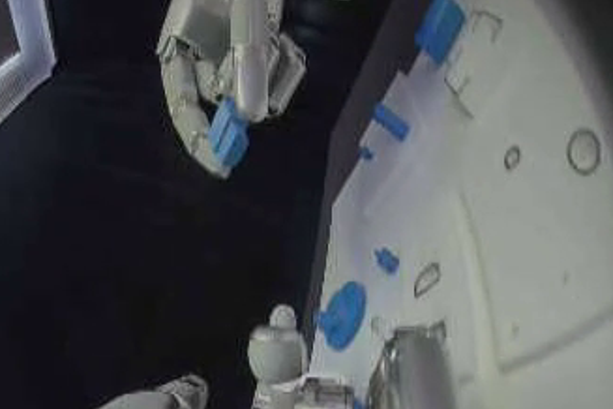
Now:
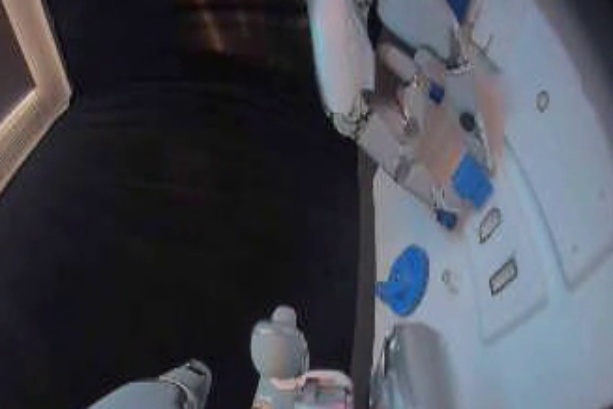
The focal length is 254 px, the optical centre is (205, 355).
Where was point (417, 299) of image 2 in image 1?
[349, 337]
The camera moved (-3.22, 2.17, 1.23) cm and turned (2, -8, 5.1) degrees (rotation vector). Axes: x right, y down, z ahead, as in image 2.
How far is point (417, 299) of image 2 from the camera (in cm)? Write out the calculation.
In image 1: (349, 337)
Lens distortion: too large to triangulate
Depth by eye ≈ 18.4 cm
